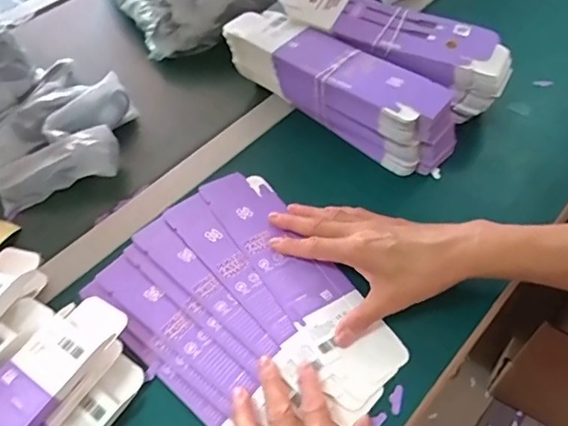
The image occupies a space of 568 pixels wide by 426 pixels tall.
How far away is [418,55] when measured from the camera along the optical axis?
1.790ft

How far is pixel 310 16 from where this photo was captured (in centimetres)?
58.3

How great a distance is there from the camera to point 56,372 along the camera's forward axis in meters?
0.367

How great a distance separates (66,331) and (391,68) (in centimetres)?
39.1

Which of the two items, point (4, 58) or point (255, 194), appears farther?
point (4, 58)

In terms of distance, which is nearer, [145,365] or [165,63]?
[145,365]

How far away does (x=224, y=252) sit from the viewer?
48.0 centimetres

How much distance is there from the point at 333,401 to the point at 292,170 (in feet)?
1.079

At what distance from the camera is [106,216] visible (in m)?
0.528

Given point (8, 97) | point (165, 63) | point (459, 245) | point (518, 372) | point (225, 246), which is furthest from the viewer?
point (518, 372)

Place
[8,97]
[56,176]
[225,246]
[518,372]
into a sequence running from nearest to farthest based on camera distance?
1. [225,246]
2. [56,176]
3. [8,97]
4. [518,372]

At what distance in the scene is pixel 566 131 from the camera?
0.659 meters

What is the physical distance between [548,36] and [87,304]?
4.265ft

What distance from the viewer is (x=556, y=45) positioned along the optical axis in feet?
4.256

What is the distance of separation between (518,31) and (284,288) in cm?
112.6

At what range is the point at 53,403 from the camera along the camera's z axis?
36.2 cm

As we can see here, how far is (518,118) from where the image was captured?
0.593 meters

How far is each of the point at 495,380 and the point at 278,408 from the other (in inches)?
32.49

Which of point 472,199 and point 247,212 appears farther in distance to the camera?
point 472,199

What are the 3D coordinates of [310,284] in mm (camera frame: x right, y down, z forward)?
(23, 63, 459)

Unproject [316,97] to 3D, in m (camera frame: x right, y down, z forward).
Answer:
(0.035, -0.122, 0.551)

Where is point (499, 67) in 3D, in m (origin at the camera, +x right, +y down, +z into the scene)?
(0.220, -0.149, 0.533)

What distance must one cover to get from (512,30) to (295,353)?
1169 millimetres
